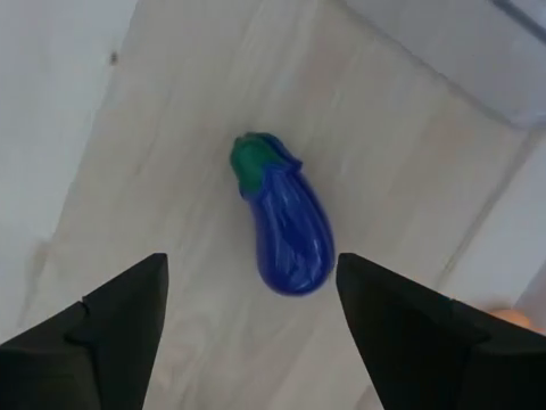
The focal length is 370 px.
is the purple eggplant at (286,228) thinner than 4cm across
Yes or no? Yes
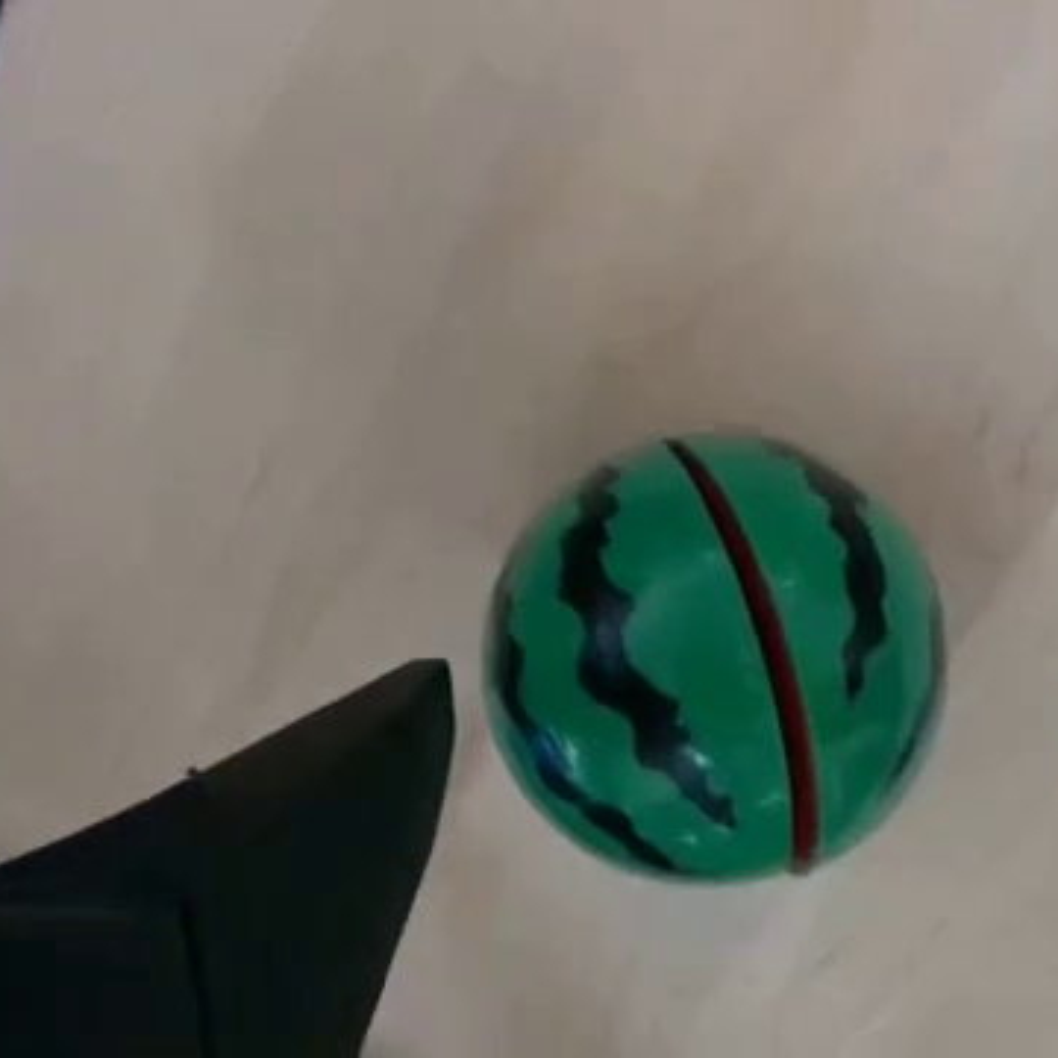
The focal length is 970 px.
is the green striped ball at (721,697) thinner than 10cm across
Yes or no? Yes
